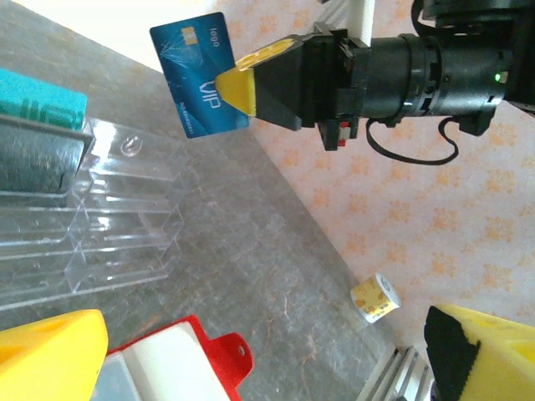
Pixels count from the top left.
Prompt: Not the length, the width: how wide is the small yellow-patterned roll?
Response: 8.4 cm wide.

Prompt: how far away is the bright blue credit card from the camera in this shot
Response: Approximately 24.2 cm.

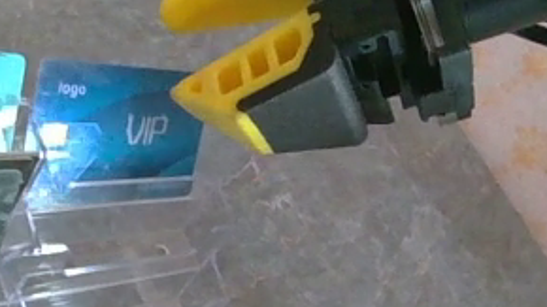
Prompt: Not the length, the width: how wide is the bright blue credit card?
Response: 5.6 cm wide.

Prompt: how far away is the bright blue credit card from the camera in this shot
Response: Approximately 28.4 cm.

